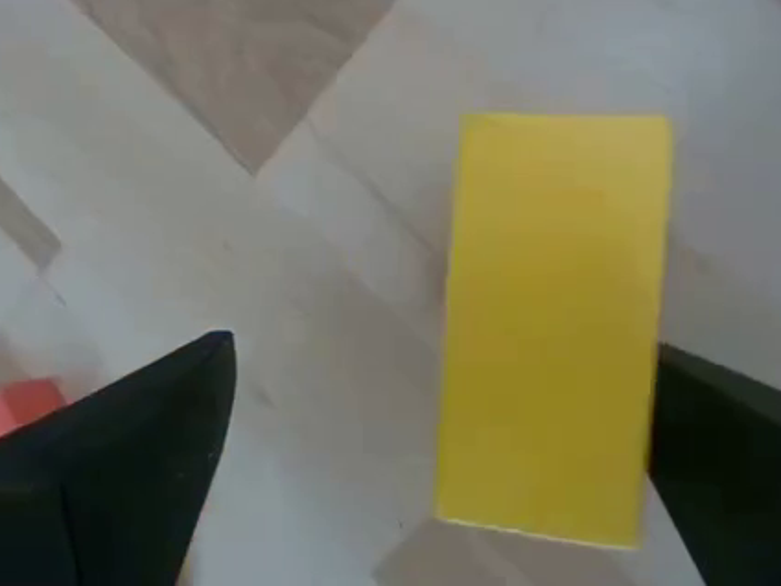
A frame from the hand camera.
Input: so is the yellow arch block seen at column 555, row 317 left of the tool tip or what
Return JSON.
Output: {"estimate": false}
